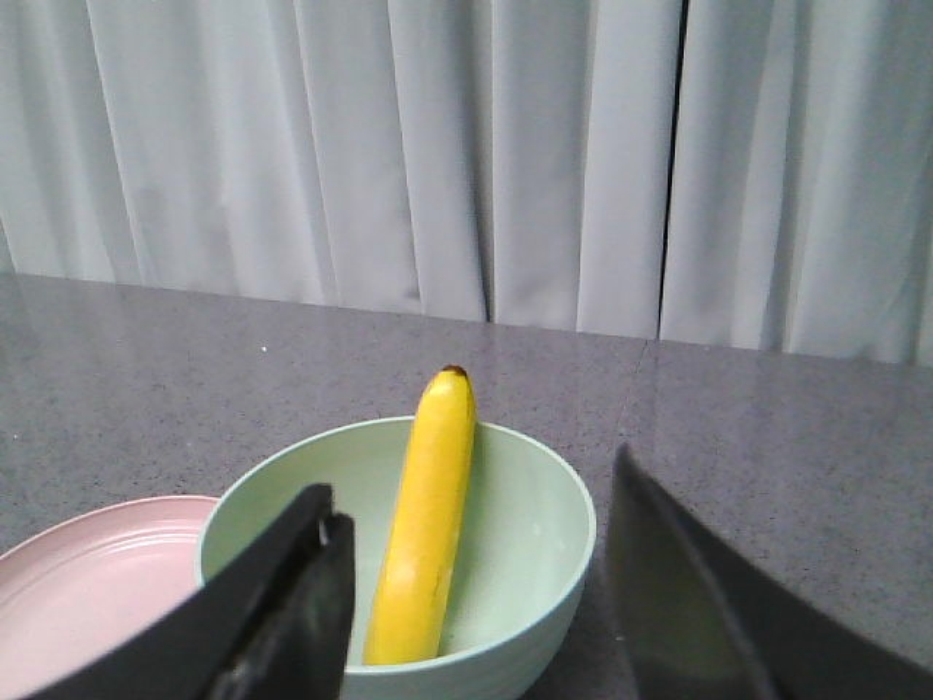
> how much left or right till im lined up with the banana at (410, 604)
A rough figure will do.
The left/right gap between the gripper fingers and the banana at (410, 604) measures 3 cm left.
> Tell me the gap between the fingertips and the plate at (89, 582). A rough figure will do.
Distance from the claw tips to the plate at (89, 582) is estimated at 45 cm.
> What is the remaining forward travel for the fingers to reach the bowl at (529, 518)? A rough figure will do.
The axial distance from the jaws to the bowl at (529, 518) is 26 cm.
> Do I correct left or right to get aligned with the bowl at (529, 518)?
The bowl at (529, 518) is positioned to the gripper's right.
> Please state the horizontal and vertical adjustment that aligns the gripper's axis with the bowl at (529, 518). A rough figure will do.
Aligning the claw with the bowl at (529, 518) in the gripper frame takes 4 cm right and 18 cm down.
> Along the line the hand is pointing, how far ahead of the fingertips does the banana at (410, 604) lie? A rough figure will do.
Counting only the direction the gripper points, the banana at (410, 604) is ahead of the jaw tips by 20 cm.
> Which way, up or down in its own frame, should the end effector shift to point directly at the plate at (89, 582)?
For pointing at the plate at (89, 582), the required vertical shift in gripper coordinates is down.
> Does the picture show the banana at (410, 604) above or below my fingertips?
In the picture, the banana at (410, 604) is below the fingertips.
